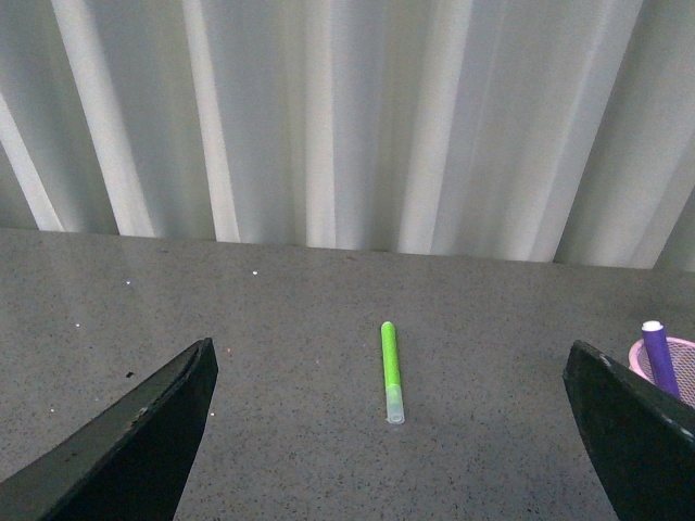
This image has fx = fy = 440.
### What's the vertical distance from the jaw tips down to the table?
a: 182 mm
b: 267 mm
b

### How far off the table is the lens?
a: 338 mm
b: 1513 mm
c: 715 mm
a

